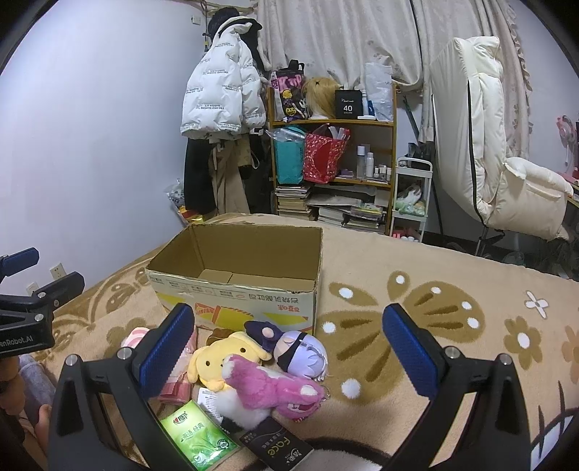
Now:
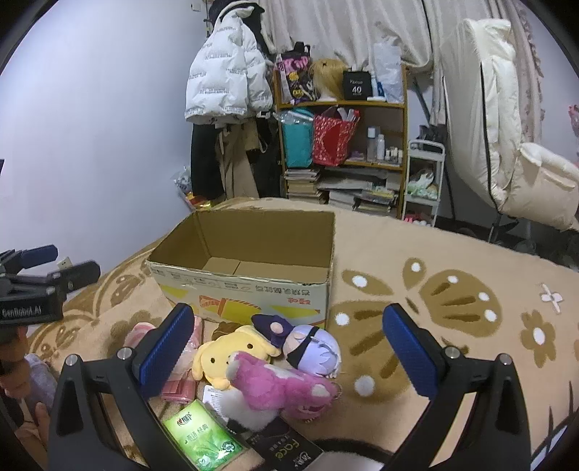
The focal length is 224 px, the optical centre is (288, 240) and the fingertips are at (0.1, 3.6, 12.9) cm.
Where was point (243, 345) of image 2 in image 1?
[236, 349]
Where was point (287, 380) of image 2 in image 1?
[278, 380]
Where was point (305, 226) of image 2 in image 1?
[295, 241]
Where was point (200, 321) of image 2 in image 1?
[195, 327]
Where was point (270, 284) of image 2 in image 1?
[263, 293]
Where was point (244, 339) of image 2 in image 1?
[238, 344]
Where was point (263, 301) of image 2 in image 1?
[255, 308]
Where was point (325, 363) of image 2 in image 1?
[313, 365]
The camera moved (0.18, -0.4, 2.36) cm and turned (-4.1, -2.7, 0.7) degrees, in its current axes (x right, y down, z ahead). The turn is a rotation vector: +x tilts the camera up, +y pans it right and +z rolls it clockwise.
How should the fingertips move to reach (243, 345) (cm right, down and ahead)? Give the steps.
In image 1: (236, 349)
Lens distortion: too large to triangulate
Depth by eye: about 22.6 cm
Right of the camera: about -5.0 cm
Down from the camera: about 11.6 cm
Offset = (right, down, depth) - fingertips = (-5.0, 11.6, 22.6) - (0.1, 3.6, 12.9) = (-5.1, 8.0, 9.7) cm
Between the fingers? no
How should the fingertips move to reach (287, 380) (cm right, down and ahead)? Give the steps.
In image 1: (278, 380)
Lens distortion: large, but it mostly cancels out here
With the camera's turn undone = (278, 380) rotated by (4.1, 2.7, -0.7) degrees = (290, 359)
Shift in y = 359 - 380 = -21 px
Pixels from centre = 359 - 240 = 119 px
Depth = (focal length * move down - pixels from centre * move ahead) / shift = (224 * (-0.4) - 119 * 2.36) / (-21) = (-89.6 - 280.84) / (-21) = -370.44 / (-21) = 17.6 cm
Right of the camera: about -0.1 cm
Down from the camera: about 12.8 cm
Offset = (right, down, depth) - fingertips = (-0.1, 12.8, 17.6) - (0.1, 3.6, 12.9) = (-0.2, 9.2, 4.7) cm
Between the fingers? no
